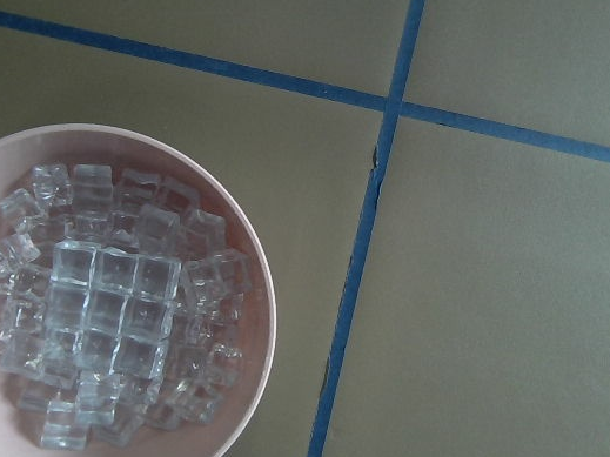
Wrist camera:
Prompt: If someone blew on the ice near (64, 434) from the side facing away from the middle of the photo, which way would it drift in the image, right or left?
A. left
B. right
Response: B

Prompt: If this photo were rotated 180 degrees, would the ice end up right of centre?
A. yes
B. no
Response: A

